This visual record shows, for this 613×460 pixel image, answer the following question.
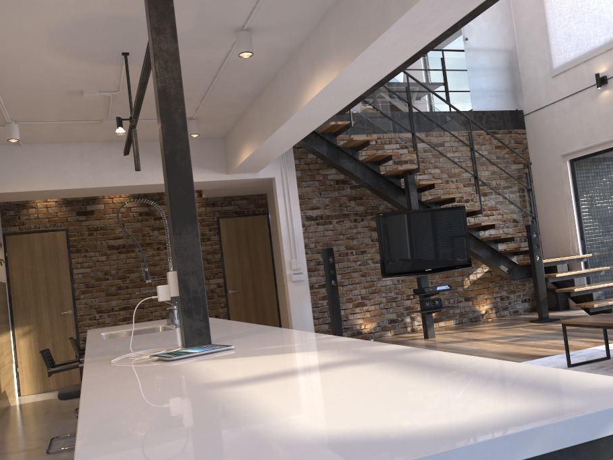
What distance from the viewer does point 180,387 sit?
4.48 feet

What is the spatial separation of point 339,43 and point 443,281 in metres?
4.81

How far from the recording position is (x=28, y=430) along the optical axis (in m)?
5.56

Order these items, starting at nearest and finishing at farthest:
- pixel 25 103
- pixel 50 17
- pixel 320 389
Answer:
1. pixel 320 389
2. pixel 50 17
3. pixel 25 103

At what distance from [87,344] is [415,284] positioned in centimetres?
546

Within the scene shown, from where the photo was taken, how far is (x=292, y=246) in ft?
24.2

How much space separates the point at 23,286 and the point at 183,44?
16.4 ft

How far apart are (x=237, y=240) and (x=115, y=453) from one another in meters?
8.10

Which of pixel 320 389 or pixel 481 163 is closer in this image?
pixel 320 389

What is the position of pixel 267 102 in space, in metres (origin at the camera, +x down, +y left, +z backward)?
(-1.16, 0.35, -5.48)

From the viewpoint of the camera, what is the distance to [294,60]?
15.5ft

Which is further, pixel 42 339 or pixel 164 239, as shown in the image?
pixel 164 239

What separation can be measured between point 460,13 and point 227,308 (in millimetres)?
6331

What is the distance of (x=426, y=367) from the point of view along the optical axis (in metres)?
1.24

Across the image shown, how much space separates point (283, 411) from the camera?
39.2 inches

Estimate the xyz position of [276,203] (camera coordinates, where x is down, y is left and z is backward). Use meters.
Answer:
(-0.33, 0.37, -7.42)

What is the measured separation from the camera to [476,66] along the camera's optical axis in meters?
8.52

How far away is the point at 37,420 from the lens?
5959mm

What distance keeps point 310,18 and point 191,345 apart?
270cm

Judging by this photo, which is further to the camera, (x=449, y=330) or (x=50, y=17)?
(x=449, y=330)

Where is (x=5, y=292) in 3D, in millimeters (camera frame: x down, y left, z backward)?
(792, 3818, -7631)

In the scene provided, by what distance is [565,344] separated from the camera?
4.38m

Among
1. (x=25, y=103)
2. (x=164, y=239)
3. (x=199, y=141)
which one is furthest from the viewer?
(x=164, y=239)
